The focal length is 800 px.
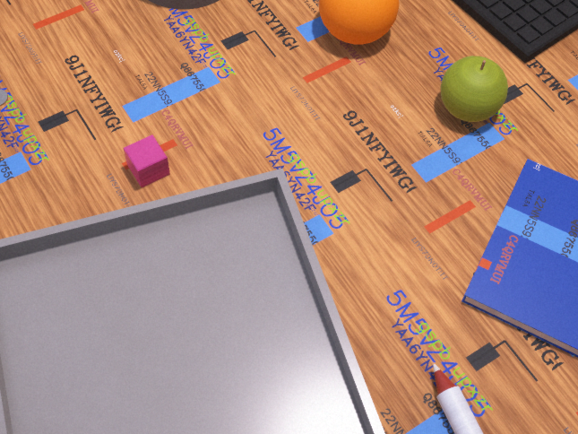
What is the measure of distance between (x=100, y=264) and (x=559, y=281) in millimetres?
374

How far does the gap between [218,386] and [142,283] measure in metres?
0.106

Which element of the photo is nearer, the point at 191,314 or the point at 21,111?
the point at 191,314

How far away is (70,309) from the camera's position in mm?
630

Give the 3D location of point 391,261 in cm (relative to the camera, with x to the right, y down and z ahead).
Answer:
(8.5, 3.7, 66.7)

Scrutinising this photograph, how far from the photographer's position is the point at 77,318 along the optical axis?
0.627 metres

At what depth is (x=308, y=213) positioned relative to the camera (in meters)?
0.687

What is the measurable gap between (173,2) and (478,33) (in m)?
0.306

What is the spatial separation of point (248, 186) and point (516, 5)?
34.2cm

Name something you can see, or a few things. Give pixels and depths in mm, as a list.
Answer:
- block [147,160]: 674 mm

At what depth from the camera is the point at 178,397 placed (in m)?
0.599

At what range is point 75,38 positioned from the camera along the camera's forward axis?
2.542 ft

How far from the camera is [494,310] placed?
0.641 meters

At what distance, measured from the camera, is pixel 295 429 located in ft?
1.938

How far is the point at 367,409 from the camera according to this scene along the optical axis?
0.580 meters

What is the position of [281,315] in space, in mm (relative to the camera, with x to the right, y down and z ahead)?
(-6, 78, 636)
